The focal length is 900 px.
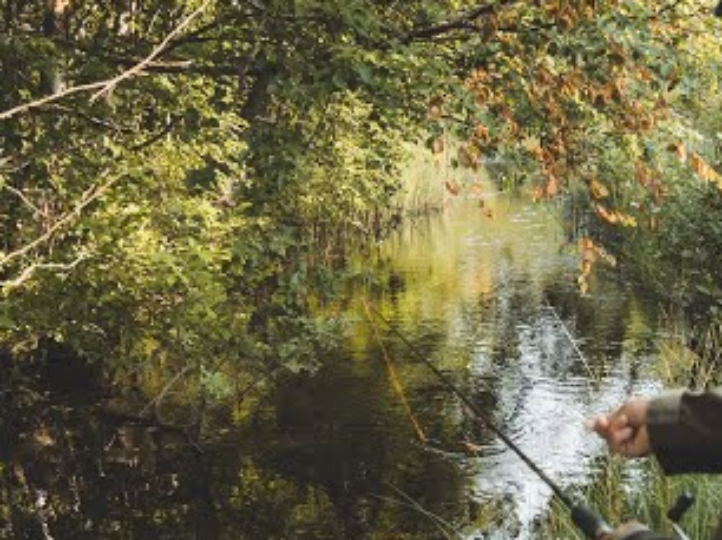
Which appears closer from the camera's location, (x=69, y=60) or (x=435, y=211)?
(x=69, y=60)

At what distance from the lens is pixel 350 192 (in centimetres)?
1085

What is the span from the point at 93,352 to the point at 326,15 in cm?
370

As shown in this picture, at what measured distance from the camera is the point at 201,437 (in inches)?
312

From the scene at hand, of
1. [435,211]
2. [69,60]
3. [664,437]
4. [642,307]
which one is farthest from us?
[435,211]

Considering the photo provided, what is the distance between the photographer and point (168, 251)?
662 cm

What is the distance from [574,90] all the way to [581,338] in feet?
18.3

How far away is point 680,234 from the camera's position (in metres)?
10.0

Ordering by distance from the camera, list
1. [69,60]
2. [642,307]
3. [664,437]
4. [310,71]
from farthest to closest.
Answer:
1. [642,307]
2. [69,60]
3. [310,71]
4. [664,437]

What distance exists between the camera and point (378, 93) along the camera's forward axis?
518cm

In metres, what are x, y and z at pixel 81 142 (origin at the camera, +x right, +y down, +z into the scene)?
(-1.84, -0.85, 6.35)

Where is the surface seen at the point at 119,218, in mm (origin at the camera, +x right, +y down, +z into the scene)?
(-1672, -361, 6616)

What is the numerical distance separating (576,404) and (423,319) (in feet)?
11.7

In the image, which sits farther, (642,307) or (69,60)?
(642,307)

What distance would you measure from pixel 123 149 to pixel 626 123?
3.49 metres

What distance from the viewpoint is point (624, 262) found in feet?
41.4

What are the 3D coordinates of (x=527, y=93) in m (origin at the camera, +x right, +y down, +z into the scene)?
(1.06, -1.12, 5.61)

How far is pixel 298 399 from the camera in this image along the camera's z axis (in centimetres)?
887

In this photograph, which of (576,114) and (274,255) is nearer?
(576,114)

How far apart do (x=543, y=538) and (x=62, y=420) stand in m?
4.45

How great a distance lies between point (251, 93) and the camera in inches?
255

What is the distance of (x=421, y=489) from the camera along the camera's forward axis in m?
6.94

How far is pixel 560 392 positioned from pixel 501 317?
9.98 ft
